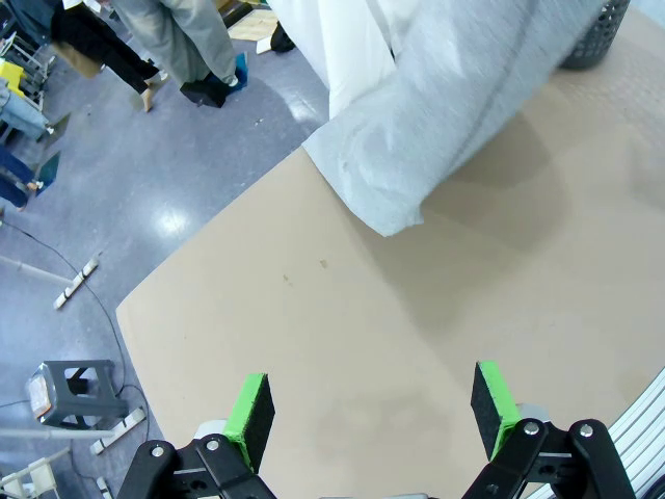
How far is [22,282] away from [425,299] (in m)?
3.039

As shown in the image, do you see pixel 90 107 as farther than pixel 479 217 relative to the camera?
Yes

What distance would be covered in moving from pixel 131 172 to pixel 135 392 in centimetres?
126.7

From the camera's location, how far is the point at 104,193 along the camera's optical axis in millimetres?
2047

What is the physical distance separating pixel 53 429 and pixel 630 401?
1931mm

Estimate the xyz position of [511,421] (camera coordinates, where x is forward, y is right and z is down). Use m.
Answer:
(0.091, 0.052, 0.048)

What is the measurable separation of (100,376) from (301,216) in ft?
5.351

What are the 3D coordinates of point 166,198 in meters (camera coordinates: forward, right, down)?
(1.831, -0.859, -0.295)

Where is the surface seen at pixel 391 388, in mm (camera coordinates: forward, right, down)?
(428, 73, 161)

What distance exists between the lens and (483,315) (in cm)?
41.7

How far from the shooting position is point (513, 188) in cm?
44.5

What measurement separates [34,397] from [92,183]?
1452 mm

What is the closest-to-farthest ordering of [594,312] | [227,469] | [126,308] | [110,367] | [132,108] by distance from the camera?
[227,469] < [594,312] < [126,308] < [110,367] < [132,108]

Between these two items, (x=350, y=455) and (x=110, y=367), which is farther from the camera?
(x=110, y=367)

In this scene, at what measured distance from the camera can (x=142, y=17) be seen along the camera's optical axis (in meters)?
1.405

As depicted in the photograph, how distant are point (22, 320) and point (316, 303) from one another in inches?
110.21

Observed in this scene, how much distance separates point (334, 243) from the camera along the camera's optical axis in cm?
50.4

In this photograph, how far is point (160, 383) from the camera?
53.2cm

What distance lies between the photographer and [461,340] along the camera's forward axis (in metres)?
0.417

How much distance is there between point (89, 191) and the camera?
6.948 feet

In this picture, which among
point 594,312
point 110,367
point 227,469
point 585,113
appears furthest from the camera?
point 110,367

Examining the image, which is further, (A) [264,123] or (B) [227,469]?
(A) [264,123]

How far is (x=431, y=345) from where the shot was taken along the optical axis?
427 millimetres
